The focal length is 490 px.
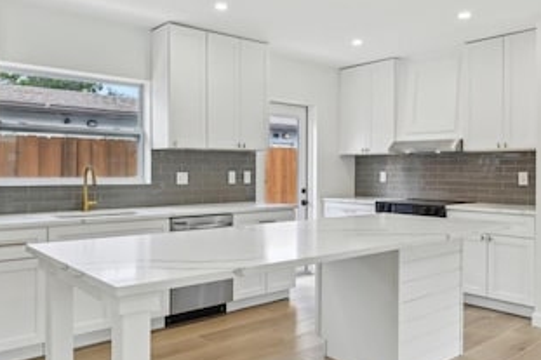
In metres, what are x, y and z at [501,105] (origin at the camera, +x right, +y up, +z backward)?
(2.04, 0.67, -4.44)

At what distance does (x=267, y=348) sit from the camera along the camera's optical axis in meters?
3.35

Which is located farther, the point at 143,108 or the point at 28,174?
the point at 143,108

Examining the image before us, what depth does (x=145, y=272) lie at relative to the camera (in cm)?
163

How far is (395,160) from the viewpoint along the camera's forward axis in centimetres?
569

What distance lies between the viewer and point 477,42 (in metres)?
4.56

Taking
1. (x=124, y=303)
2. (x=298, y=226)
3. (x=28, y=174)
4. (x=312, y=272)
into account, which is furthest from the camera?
(x=312, y=272)

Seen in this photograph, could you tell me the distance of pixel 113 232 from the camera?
337 cm

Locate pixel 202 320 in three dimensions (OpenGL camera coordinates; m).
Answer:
(-0.55, -1.12, -3.92)

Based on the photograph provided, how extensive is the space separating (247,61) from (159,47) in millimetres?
844

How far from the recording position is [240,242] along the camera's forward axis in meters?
2.28

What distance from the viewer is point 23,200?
11.5 feet

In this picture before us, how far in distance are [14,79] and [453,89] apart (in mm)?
3924

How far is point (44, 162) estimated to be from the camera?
144 inches

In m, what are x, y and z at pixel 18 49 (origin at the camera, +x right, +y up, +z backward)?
(-1.85, 0.95, -3.45)

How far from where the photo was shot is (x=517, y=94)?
4.33 meters

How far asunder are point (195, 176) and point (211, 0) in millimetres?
1677

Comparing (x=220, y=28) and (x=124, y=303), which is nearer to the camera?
(x=124, y=303)

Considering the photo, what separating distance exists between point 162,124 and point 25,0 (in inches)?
53.0

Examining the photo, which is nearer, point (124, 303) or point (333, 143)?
point (124, 303)

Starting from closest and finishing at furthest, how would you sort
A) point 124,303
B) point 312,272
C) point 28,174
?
point 124,303
point 28,174
point 312,272

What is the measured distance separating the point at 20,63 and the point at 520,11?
12.2 ft

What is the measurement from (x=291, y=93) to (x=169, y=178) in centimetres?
180
